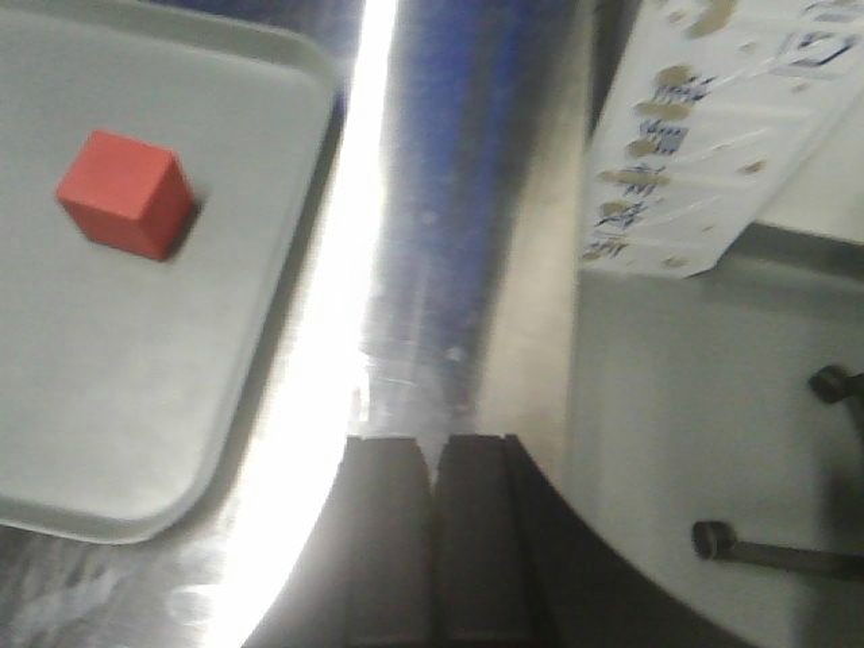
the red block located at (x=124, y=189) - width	5.1 cm
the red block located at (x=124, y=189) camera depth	25.9 cm
